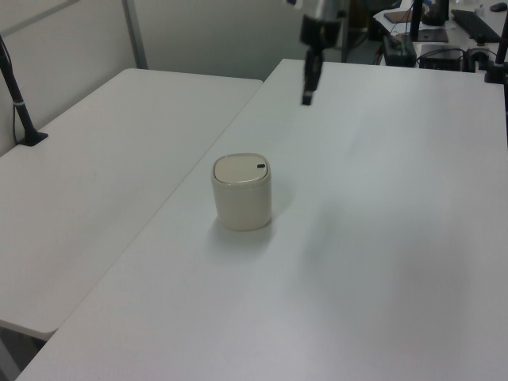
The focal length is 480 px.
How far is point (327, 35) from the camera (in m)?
0.910
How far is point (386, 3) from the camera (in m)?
0.776
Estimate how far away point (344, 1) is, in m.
0.877
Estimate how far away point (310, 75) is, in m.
0.931
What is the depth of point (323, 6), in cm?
87.3
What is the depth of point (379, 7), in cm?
78.7
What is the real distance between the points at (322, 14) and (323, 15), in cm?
0.2
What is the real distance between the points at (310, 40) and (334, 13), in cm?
6.5
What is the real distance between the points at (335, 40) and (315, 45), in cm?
4.1
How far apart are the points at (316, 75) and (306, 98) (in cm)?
7.4
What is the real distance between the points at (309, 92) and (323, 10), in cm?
16.9
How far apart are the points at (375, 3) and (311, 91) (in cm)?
24.6
